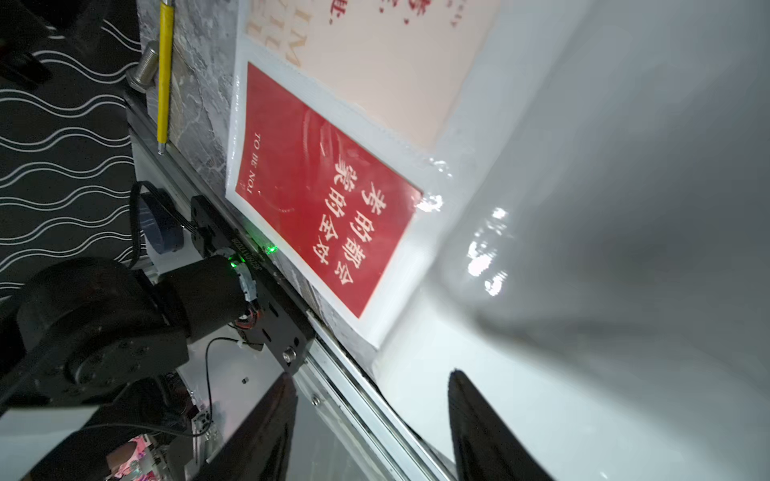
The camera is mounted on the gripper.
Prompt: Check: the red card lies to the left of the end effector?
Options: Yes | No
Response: Yes

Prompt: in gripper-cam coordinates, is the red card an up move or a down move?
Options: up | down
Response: up

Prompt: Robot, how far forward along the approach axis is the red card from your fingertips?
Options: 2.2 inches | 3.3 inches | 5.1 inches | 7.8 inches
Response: 3.3 inches

